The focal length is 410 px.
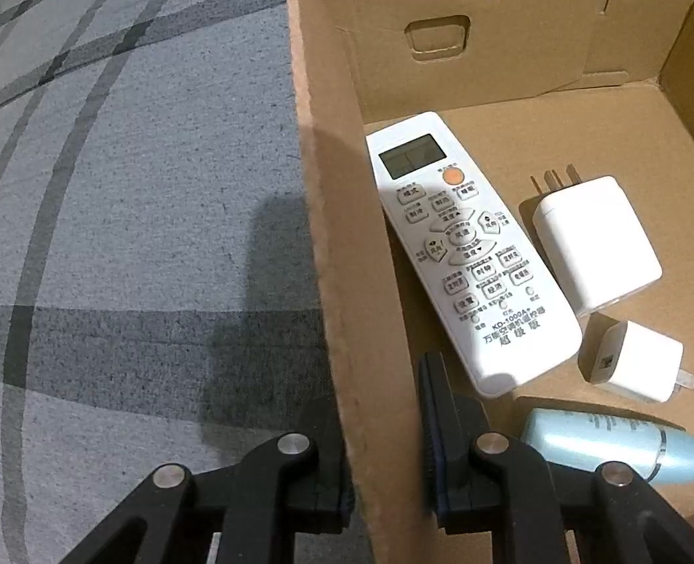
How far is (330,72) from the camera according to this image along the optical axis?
0.359 ft

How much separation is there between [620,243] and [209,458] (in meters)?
0.200

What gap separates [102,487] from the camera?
0.557 feet

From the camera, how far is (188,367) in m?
0.183

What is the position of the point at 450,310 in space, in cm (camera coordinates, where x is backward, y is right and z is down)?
(-14.9, 3.8, 1.1)

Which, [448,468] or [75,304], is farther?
[75,304]

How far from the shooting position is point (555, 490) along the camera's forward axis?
0.216 feet

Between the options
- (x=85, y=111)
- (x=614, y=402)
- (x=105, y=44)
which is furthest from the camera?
(x=105, y=44)

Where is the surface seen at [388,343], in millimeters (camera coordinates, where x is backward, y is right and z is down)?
(-88, 9, 13)

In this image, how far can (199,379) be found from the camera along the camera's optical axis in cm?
18.1

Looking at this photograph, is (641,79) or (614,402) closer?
(614,402)

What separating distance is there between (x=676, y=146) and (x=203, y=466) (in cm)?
30.3

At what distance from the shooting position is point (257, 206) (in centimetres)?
20.6

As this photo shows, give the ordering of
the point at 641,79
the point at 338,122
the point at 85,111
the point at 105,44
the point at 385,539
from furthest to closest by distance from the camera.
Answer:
1. the point at 105,44
2. the point at 85,111
3. the point at 641,79
4. the point at 338,122
5. the point at 385,539

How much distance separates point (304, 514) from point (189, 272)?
0.518 feet

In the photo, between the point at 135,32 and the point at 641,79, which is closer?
the point at 641,79

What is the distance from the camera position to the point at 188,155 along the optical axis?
229 millimetres

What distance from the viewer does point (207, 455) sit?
168mm

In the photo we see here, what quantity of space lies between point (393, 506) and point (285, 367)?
0.385 ft

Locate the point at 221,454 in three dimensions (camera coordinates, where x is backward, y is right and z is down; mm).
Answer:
(-167, -57, 77)

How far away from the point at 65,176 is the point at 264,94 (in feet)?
0.545

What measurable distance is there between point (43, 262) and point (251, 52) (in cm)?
20.7

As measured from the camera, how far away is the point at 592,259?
141 millimetres
